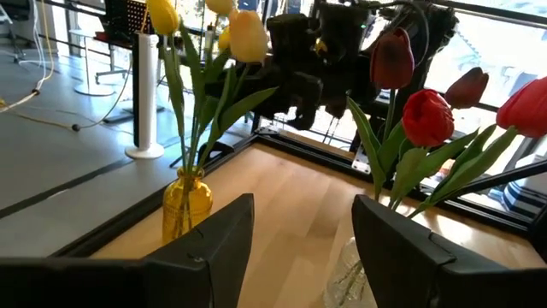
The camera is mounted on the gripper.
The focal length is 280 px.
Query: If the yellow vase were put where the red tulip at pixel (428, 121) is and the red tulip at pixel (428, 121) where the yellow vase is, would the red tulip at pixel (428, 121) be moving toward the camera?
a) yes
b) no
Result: b
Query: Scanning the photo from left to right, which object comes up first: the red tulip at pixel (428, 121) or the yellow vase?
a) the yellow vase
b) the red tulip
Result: a
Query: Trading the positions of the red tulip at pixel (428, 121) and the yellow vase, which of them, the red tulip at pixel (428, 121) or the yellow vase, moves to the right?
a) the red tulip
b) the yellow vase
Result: b
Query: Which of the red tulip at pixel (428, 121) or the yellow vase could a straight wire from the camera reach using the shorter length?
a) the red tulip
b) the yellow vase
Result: a
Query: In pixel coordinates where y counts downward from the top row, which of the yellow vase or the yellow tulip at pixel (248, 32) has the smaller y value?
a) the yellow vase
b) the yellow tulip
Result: b
